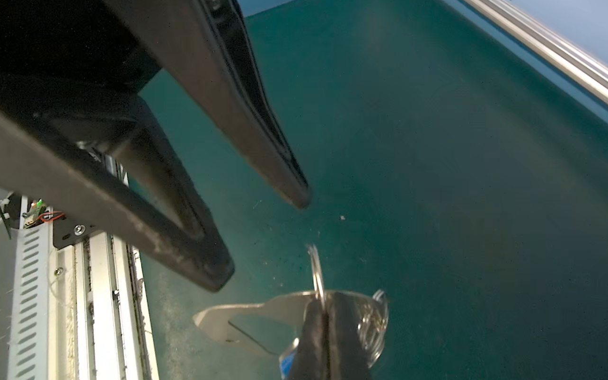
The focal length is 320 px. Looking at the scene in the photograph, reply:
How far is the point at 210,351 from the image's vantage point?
397 mm

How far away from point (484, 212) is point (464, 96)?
0.673 ft

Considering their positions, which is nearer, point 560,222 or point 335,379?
point 335,379

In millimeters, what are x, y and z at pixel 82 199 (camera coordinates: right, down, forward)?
(-53, 1, 80)

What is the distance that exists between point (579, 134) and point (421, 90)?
0.823ft

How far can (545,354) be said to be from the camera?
0.363 metres

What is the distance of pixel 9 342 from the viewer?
1.378 ft

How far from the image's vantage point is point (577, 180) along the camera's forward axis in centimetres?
44.2

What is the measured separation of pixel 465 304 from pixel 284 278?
0.217 metres

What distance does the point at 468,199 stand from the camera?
0.446 metres

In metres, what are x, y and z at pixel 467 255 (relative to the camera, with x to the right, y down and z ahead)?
(0.209, 0.074, 0.415)

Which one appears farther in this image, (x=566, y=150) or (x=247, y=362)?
(x=566, y=150)

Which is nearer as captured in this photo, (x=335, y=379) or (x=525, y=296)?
(x=335, y=379)

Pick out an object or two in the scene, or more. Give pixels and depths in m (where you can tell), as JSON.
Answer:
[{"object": "keyring", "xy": [272, 307]}, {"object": "green mat", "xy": [478, 165], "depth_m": 0.468}]

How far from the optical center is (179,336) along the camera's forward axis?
0.408m

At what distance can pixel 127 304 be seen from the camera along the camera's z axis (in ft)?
1.411

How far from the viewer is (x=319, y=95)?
0.554 m

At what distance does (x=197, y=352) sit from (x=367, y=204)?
0.263m
